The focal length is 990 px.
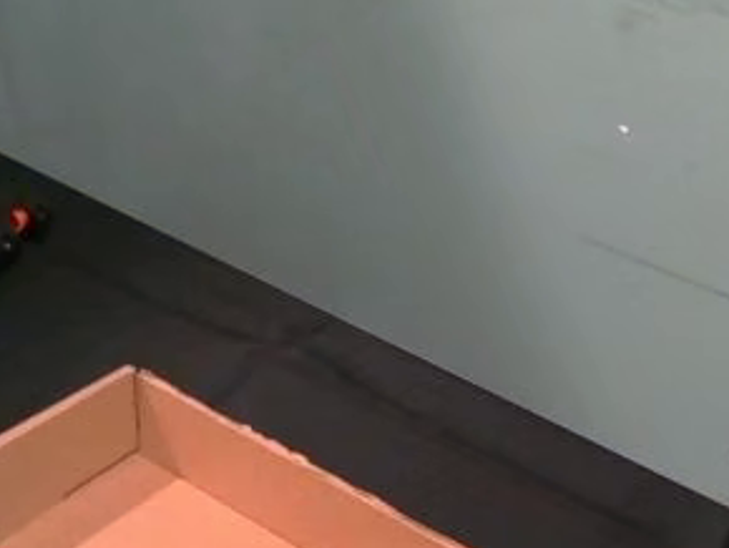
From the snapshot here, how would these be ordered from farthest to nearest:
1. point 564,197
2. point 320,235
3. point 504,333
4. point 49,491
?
point 320,235 > point 504,333 > point 564,197 > point 49,491

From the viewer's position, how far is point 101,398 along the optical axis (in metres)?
0.378

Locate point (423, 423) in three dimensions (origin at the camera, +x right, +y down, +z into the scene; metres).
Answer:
(0.027, 0.066, 0.436)

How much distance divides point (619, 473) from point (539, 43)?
14.11 inches

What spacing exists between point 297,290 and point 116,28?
0.288 m

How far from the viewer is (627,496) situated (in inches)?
15.99

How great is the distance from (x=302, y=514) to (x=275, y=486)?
1.4 cm

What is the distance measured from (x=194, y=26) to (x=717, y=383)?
0.525 meters

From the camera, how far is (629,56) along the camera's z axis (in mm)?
641

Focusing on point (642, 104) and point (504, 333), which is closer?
point (642, 104)

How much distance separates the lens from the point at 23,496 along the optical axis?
14.19 inches

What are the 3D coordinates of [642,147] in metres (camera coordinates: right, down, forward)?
(0.189, -0.086, 0.658)

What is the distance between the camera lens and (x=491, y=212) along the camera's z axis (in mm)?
754

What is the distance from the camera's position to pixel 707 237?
0.651m

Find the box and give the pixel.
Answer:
[370,493]

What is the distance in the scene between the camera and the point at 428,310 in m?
0.832

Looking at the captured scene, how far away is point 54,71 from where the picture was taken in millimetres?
1019

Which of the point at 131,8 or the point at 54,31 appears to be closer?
the point at 131,8
